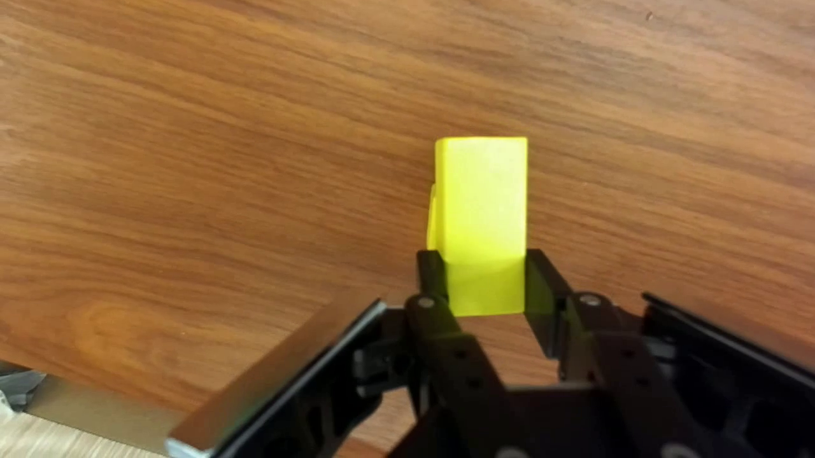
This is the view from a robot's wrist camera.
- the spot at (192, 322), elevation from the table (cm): 0.0
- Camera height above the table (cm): 19.9
